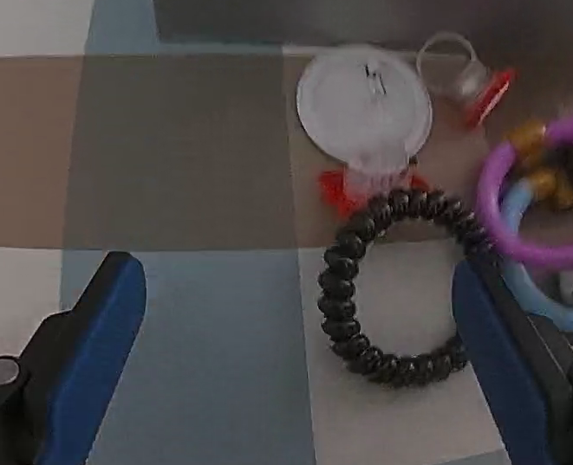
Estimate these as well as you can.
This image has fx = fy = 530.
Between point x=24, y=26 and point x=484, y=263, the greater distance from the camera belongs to point x=24, y=26.
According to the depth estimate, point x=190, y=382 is 13.1 centimetres from the camera.
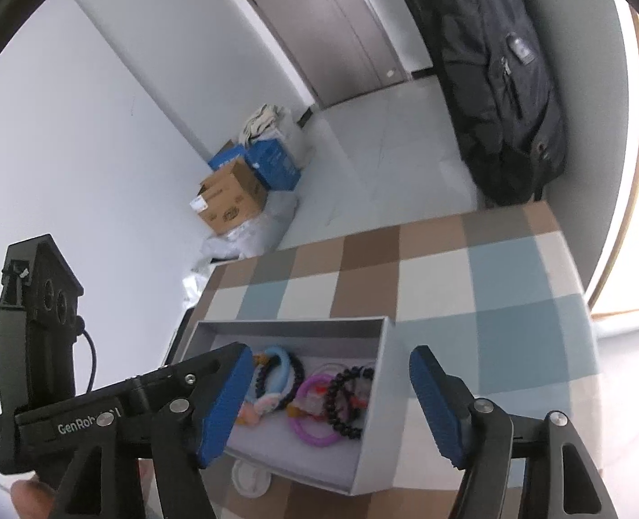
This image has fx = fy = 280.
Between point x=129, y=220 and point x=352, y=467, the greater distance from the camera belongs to point x=129, y=220.
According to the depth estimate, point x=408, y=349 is 19.0 centimetres from the camera.
